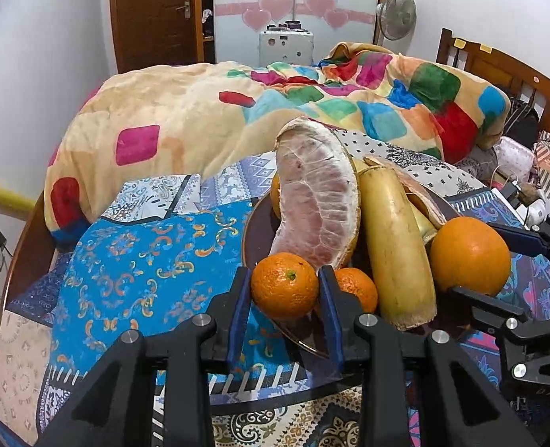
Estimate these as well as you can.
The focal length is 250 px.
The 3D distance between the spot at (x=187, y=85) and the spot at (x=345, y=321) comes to 68.1 centimetres.
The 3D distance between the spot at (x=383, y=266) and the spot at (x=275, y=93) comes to 45.7 centimetres.
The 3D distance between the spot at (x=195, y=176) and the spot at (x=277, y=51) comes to 139.5 centimetres.
